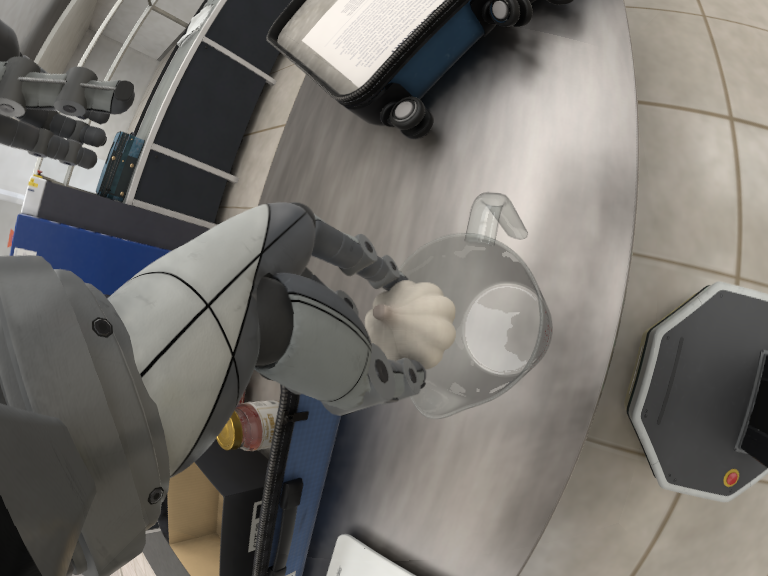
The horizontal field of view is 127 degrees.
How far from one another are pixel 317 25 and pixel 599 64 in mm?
503

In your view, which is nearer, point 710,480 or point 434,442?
point 434,442

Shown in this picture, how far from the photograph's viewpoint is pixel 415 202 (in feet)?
1.43

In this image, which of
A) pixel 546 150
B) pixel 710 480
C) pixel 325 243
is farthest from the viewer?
pixel 710 480

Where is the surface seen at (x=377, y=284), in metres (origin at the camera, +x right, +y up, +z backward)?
(-0.004, 0.002, -0.203)

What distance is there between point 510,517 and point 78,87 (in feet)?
1.58

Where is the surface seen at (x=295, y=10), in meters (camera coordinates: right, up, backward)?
(-0.200, 0.627, -0.592)

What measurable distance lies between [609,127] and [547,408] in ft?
1.03

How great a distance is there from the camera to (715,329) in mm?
555

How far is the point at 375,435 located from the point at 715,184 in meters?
1.27

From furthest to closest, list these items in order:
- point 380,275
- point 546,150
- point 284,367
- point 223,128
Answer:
point 223,128 → point 546,150 → point 380,275 → point 284,367

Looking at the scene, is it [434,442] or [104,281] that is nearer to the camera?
[434,442]

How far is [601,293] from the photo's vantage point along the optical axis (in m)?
0.30

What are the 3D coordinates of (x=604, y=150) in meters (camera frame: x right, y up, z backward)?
(0.242, 0.151, -0.308)

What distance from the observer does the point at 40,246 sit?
118.9 centimetres

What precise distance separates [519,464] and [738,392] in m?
0.73

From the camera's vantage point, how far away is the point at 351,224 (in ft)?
1.62

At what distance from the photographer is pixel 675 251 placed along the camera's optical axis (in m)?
0.82

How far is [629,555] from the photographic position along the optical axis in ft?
2.30

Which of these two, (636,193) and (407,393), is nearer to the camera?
(407,393)

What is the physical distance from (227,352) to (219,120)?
2558 millimetres

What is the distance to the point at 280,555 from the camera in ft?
1.15

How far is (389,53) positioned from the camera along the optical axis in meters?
0.40
